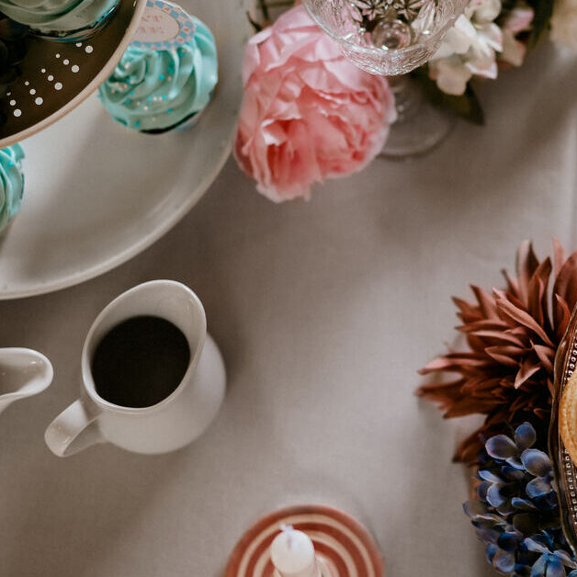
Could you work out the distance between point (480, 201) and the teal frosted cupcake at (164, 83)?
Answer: 199 millimeters
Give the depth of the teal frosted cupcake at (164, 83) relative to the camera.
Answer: 617 millimeters
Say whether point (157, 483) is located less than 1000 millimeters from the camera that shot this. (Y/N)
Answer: Y
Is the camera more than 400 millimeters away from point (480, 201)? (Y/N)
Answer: Y
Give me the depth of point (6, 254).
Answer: 635 millimeters
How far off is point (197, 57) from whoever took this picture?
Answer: 626 millimeters
